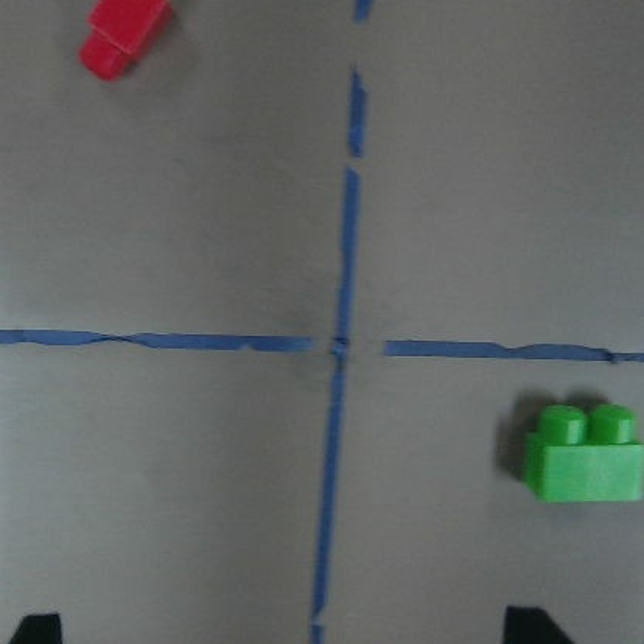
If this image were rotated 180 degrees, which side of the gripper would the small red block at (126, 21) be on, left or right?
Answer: Right.
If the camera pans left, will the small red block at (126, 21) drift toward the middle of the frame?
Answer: Yes.
